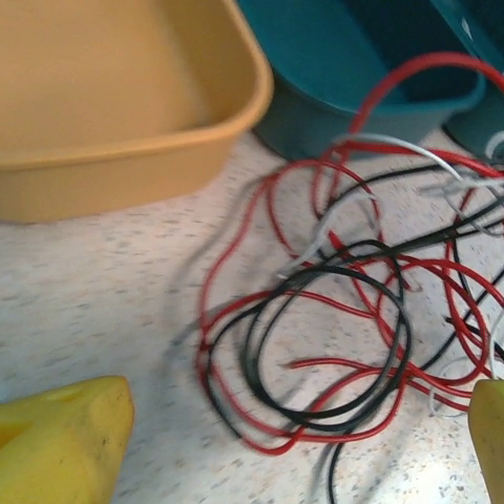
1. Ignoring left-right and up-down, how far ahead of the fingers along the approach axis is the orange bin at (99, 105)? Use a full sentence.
Ignoring sideways offset, the orange bin at (99, 105) is ahead of the fingertips along the tool axis by 18.2 cm.
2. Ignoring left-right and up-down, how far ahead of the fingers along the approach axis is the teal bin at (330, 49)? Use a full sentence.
Ignoring sideways offset, the teal bin at (330, 49) is ahead of the fingertips along the tool axis by 31.1 cm.
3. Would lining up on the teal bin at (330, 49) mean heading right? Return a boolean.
True
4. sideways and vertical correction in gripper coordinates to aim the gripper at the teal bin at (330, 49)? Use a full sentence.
The alignment correction needed for the teal bin at (330, 49) in the end effector's frame is 2.3 cm to the right and 6.8 cm up.
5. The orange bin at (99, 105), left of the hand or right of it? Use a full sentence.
To line up with the orange bin at (99, 105), the gripper must shift left.
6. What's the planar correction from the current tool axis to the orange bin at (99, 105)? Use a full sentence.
To center the orange bin at (99, 105) on the tool axis, the gripper moves 11.9 cm to the left and 4.1 cm up.
